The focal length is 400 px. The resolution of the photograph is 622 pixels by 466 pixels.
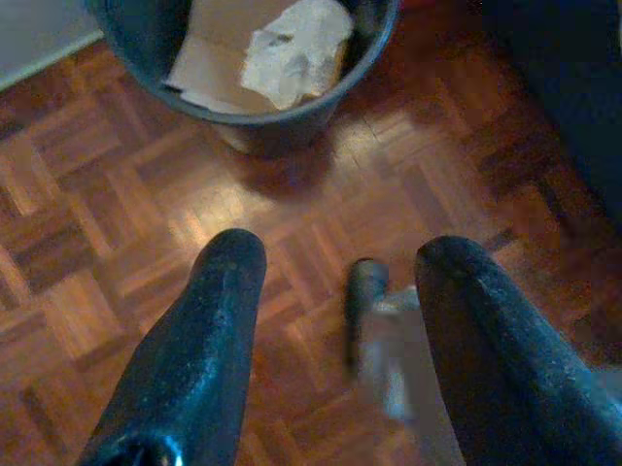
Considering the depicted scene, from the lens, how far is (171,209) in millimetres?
640

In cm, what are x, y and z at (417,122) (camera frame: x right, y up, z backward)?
(17.6, 18.5, -65.6)

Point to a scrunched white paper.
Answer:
(296, 49)

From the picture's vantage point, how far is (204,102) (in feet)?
1.567

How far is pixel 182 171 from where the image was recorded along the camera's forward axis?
0.643m

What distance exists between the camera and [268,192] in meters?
0.644

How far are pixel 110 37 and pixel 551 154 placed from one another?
0.660 meters

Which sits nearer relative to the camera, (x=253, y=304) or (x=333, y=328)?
(x=253, y=304)

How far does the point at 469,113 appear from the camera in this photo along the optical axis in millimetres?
659

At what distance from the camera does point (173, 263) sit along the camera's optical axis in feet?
2.082

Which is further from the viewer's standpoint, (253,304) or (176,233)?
(176,233)

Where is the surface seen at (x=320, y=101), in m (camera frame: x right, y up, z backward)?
(0.008, 0.124, -0.369)

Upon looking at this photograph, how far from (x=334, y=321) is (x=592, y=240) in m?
0.455

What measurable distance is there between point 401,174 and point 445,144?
91 mm

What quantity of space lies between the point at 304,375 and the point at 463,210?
14.77 inches

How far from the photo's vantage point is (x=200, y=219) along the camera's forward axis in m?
0.640

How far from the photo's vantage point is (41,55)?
1.950 feet
